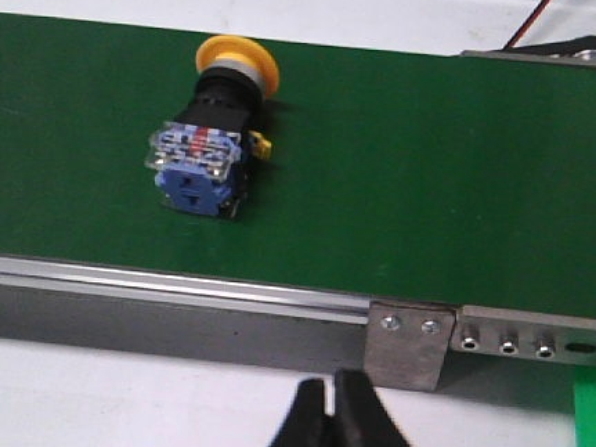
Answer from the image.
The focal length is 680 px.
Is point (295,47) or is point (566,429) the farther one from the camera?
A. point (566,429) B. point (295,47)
B
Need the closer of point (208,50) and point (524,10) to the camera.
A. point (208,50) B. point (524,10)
A
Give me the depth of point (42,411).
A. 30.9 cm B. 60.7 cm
A
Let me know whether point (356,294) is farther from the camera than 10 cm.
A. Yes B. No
A
